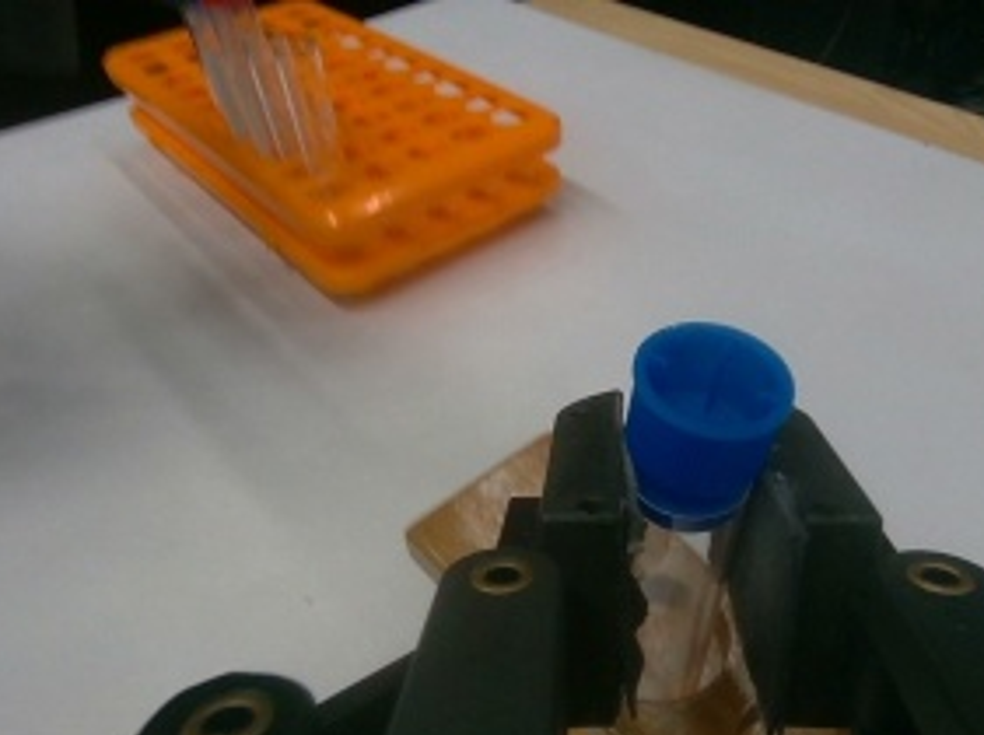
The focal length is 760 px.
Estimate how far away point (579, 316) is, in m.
0.312
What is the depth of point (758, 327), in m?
0.304
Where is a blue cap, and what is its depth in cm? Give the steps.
Position in the image: (712, 379)
Edges: (692, 531), (721, 326)
Size in the image = √((721 - 692)² + (531 - 326)²) = 207 px
True size ≈ 2.3 cm
Distance = focal length × true size / size in the image = 760 × 2.3 / 207 = 8.4 cm
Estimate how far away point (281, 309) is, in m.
0.321
